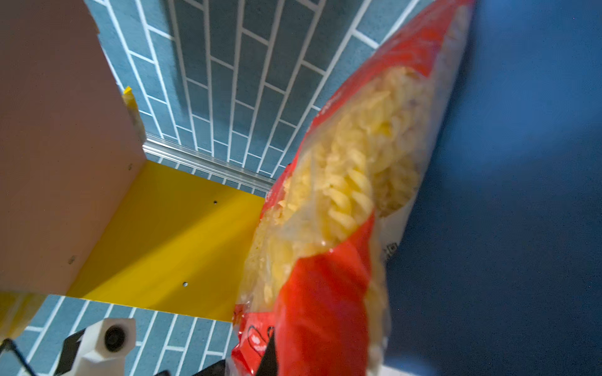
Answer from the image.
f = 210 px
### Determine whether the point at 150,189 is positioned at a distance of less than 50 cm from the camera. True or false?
True.

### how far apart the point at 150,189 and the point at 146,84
19.0 cm.

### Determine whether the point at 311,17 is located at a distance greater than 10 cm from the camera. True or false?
True.

